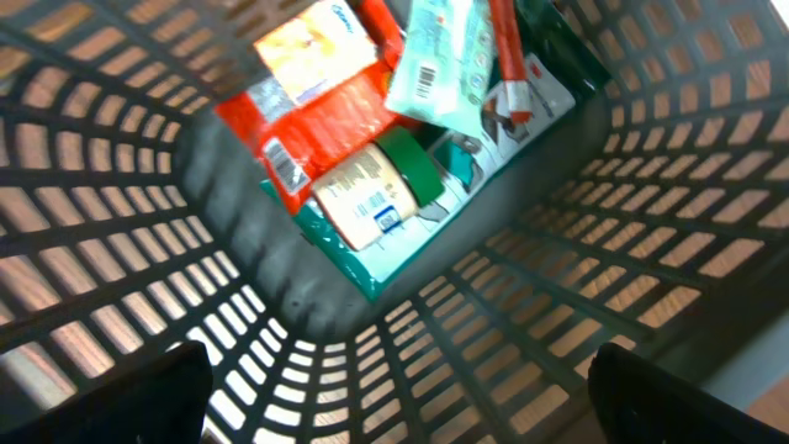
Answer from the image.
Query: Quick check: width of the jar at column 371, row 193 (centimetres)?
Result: Approx. 8.3 centimetres
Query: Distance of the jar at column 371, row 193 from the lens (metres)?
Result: Approx. 0.283 metres
